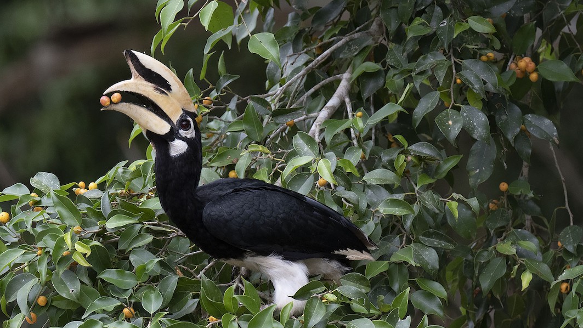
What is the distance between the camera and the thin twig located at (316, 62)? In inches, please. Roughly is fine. 66 in.
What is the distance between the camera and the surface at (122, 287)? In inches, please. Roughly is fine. 54 in.
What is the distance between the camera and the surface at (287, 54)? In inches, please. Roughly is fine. 69 in.
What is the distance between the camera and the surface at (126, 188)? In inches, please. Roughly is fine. 61 in.
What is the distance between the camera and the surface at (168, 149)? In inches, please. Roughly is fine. 59 in.
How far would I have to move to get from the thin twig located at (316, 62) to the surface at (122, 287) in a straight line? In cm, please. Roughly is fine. 54 cm.
